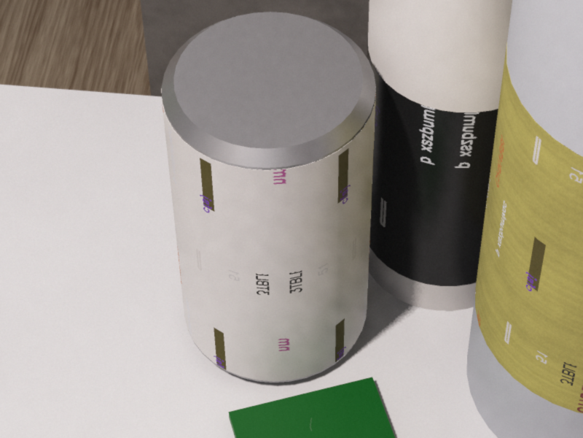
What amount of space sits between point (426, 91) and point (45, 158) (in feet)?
0.635

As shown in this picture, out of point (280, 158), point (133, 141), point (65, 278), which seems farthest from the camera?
point (133, 141)

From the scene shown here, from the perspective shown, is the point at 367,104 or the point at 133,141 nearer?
the point at 367,104

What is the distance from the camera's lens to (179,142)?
49.2cm

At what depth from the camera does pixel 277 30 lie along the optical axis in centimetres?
51.1

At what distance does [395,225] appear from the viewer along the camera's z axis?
56.6cm

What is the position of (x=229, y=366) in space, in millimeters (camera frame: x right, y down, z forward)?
(-22, 51, 568)

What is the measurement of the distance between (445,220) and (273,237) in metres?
0.074

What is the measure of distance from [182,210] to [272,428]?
87 millimetres

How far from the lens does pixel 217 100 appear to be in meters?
0.492

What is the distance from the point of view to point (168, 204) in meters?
0.626

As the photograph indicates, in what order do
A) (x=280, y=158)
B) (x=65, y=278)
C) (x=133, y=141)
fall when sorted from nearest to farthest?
1. (x=280, y=158)
2. (x=65, y=278)
3. (x=133, y=141)

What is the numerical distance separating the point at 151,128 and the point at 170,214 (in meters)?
0.045

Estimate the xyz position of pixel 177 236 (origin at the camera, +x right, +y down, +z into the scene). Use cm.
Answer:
(-3.8, 0.6, 54.4)

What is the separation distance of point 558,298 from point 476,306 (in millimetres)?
63

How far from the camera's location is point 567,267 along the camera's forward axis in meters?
0.468

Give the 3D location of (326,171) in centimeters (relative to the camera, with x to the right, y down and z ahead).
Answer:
(1.0, -1.4, 48.9)

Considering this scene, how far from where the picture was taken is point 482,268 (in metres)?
0.523

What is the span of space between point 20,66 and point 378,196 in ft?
4.742

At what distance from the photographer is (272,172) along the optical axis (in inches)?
18.98

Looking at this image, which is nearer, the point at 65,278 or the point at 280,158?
the point at 280,158

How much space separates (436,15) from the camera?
0.492 metres
